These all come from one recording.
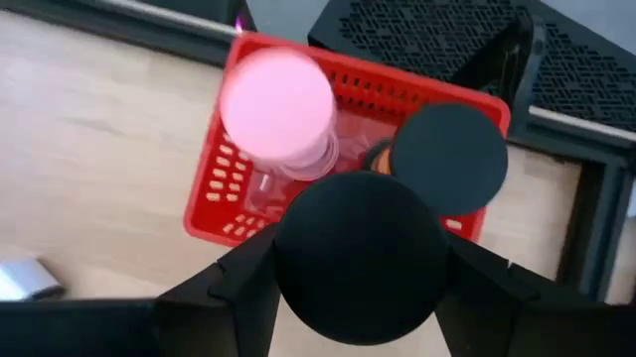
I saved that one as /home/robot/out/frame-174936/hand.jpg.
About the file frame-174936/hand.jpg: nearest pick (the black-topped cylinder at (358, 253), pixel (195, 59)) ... black-topped cylinder at (358, 253)
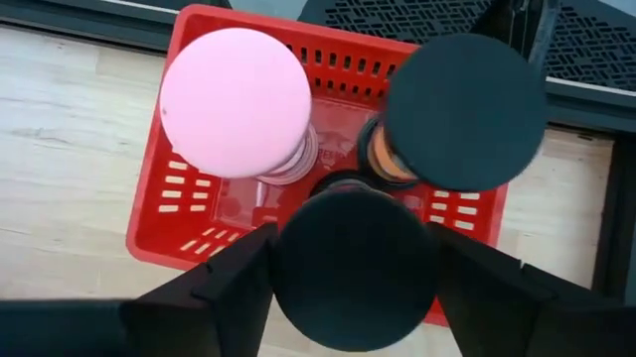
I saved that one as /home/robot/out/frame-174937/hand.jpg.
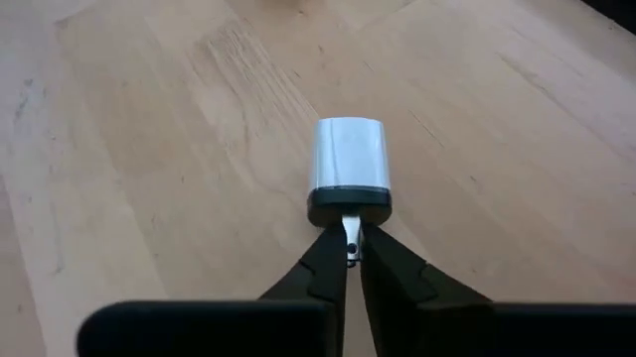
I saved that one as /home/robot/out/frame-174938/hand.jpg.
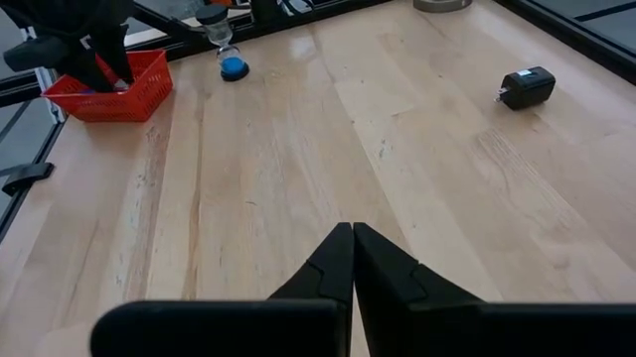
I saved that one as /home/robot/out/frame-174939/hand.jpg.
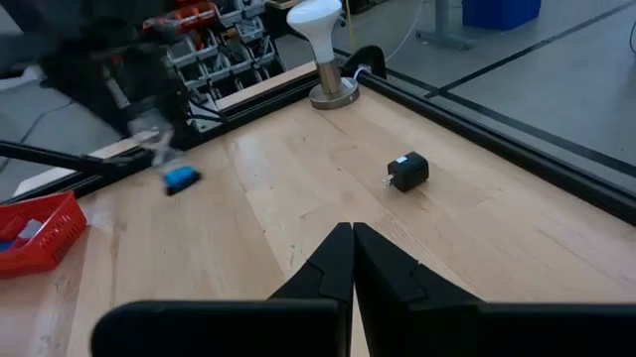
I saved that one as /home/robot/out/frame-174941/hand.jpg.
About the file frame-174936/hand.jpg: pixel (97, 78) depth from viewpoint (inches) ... 8.9
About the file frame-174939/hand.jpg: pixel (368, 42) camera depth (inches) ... 19.9
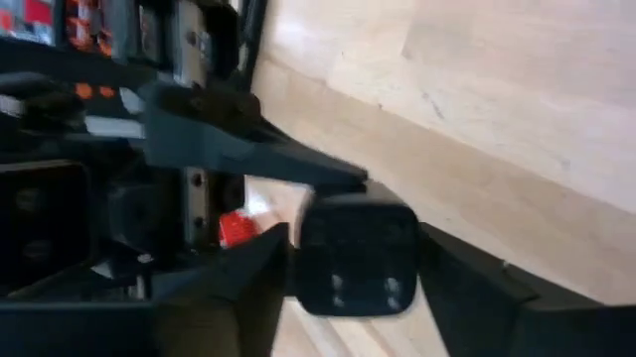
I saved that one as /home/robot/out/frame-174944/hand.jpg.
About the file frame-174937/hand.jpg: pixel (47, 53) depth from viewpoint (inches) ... 7.8
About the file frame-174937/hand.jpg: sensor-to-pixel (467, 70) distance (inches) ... 3.5
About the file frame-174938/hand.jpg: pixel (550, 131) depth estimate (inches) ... 5.6
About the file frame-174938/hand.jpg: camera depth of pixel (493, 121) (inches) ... 5.8
